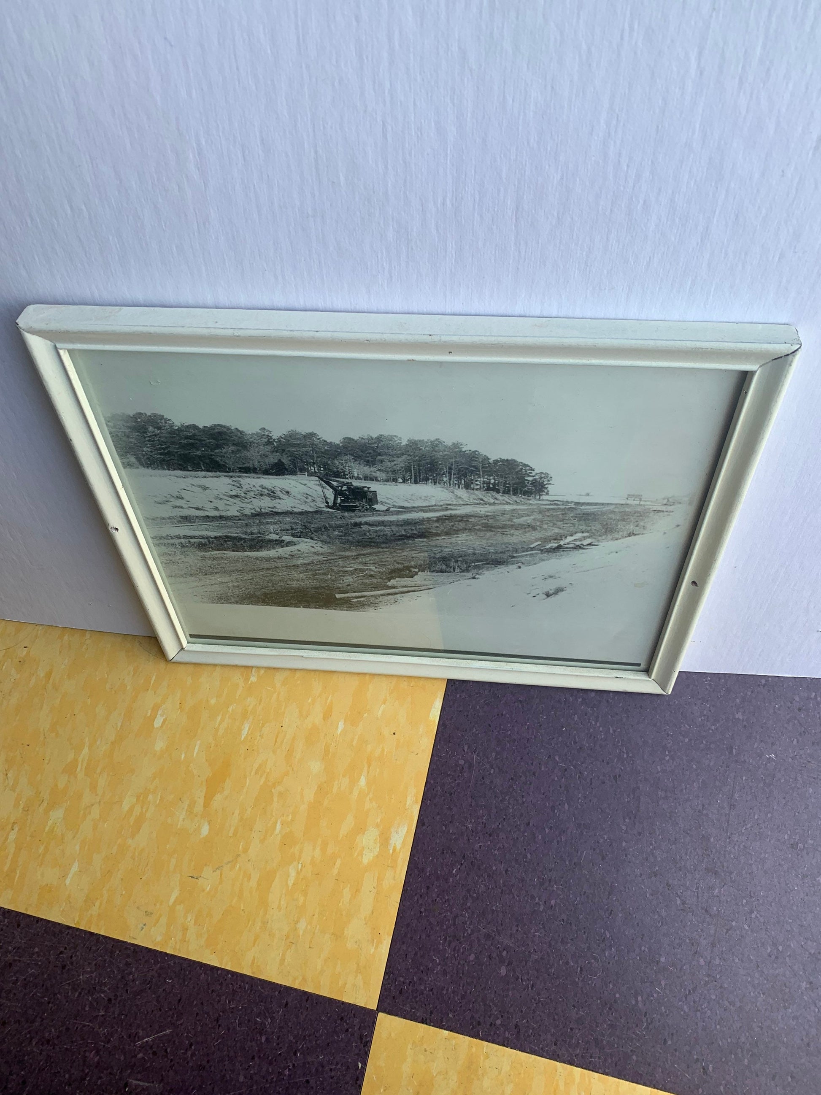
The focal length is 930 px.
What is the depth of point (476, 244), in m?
0.395
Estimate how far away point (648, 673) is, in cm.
54.9
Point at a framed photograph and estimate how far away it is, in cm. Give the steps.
Pixel: (418, 479)
Endpoints: (79, 458), (735, 501)
Size in pixels = √((735 - 79)² + (501 - 458)²) = 657 px
Physical size ≈ 33.0 cm
Depth = focal length · physical size / size in pixels = 930 · 33.0 / 657 = 46.7 cm
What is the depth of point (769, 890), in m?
0.491
